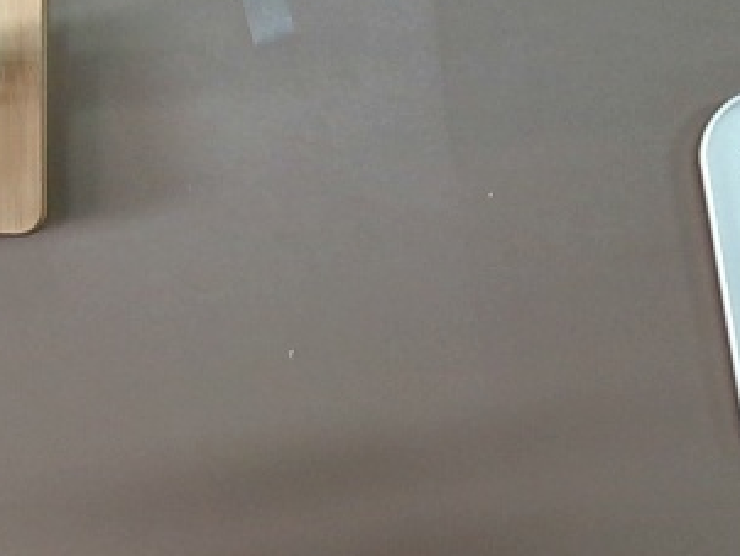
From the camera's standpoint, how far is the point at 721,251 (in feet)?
1.819

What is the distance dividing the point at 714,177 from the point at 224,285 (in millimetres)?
281

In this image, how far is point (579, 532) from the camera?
55.7cm

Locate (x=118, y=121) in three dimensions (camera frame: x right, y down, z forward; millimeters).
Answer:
(-142, -88, 536)

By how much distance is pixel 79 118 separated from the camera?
0.535m

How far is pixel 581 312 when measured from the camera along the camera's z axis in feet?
1.815

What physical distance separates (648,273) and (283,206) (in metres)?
0.210

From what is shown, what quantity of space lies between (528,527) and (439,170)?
0.214 m

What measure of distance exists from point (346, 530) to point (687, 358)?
0.219 meters

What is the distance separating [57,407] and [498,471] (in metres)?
0.260

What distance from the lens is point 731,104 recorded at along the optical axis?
0.549 m

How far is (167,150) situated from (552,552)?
322 millimetres

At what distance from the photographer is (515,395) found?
553 mm

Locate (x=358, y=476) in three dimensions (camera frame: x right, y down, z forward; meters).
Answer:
(-0.007, 0.116, 0.549)

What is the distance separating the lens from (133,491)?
0.543 m

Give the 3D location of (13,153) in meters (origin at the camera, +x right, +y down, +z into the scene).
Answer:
(-0.200, -0.070, 0.524)

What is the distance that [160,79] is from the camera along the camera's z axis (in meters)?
0.537

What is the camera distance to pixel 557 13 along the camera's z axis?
54.7 cm
